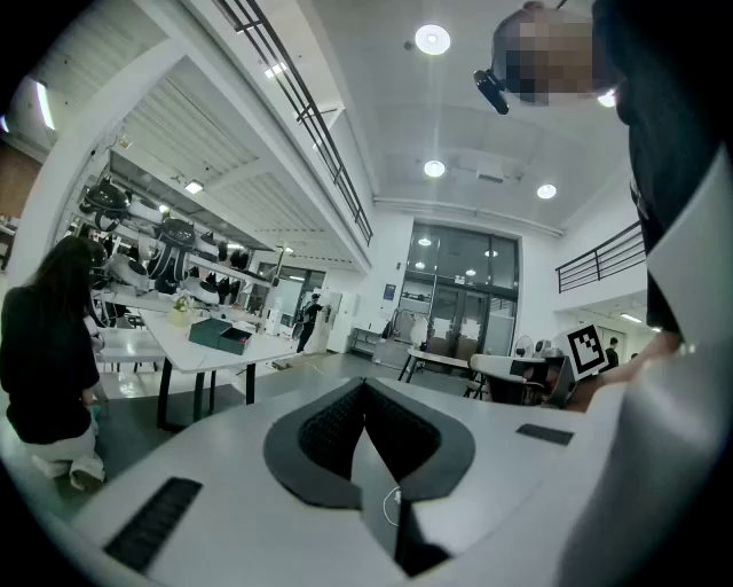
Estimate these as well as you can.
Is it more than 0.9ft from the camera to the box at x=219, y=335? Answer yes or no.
Yes.
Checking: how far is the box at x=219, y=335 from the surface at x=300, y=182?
6.2ft.
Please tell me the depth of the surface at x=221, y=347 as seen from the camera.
2.0ft.
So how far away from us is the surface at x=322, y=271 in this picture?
17.8ft.
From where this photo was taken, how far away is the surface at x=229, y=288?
6.2ft.
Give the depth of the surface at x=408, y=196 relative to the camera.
16.1ft.
